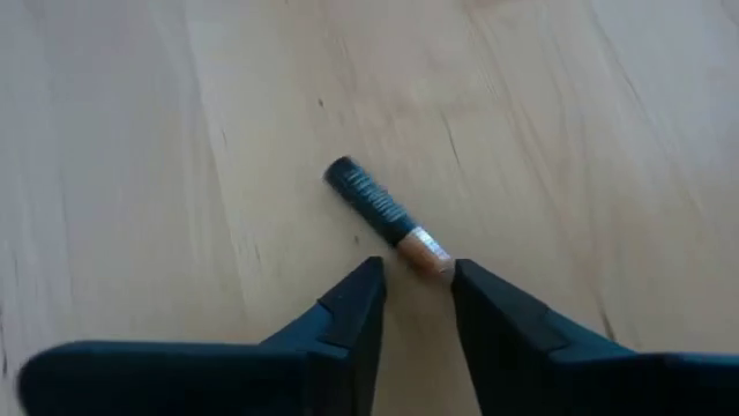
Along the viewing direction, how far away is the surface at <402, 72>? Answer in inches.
4.1in, roughly.
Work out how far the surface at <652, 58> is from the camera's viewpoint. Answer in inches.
Around 4.2in.
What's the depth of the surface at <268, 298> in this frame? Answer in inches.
Around 3.6in.
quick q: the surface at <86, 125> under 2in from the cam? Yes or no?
No
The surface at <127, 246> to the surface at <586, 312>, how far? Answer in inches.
I'd say 4.5in.
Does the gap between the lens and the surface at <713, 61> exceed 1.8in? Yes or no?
Yes
